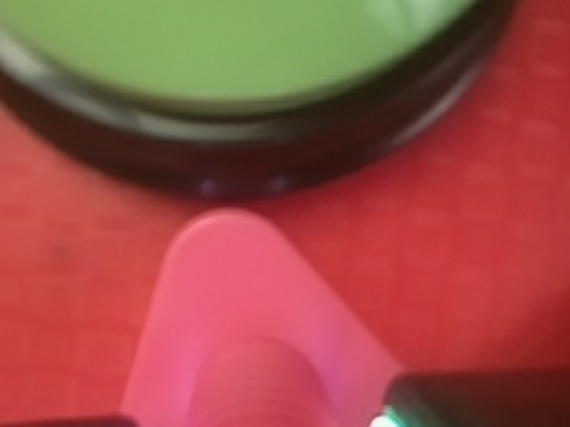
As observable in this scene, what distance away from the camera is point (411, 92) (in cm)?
6.9

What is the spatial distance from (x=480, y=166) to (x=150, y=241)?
5.4 centimetres

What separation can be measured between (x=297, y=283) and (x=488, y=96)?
1.67 inches

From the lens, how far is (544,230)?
90mm

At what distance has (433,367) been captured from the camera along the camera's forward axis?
8.8cm

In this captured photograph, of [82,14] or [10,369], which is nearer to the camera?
[82,14]

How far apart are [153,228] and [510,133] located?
0.059m

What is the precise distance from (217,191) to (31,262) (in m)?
0.033

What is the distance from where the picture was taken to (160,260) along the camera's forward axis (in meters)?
0.086

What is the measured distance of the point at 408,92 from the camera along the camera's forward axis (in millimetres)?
68

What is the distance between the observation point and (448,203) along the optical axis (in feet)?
0.292

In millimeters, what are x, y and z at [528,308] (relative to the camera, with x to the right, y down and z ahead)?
(40, 15, 90)

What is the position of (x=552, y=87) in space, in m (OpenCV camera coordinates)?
(0.043, -0.020, 0.090)

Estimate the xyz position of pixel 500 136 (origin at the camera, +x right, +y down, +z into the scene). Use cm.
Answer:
(3.4, -1.2, 9.0)

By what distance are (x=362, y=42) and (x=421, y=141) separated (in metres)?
0.037

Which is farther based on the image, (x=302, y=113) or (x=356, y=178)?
(x=356, y=178)

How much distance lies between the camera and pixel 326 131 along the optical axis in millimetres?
68

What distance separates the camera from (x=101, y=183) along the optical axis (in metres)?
0.085

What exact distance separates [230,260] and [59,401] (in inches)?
1.41

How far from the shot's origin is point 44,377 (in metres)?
0.085

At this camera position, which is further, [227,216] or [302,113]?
[227,216]
